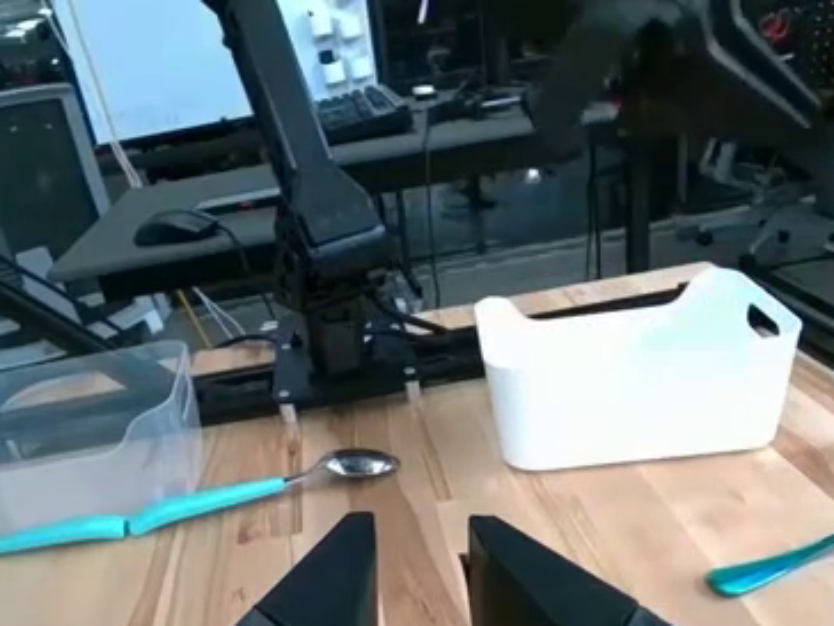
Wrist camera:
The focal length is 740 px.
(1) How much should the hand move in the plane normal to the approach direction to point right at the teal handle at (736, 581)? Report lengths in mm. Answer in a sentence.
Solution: In gripper coordinates, pointing the fingers straight at the teal handle at (736, 581) calls for a shift of 181 millimetres right and 158 millimetres down.
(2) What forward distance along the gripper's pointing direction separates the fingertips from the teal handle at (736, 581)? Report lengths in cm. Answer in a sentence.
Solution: Ignoring sideways offset, the teal handle at (736, 581) is ahead of the fingertips along the gripper's pointing direction by 22.7 centimetres.
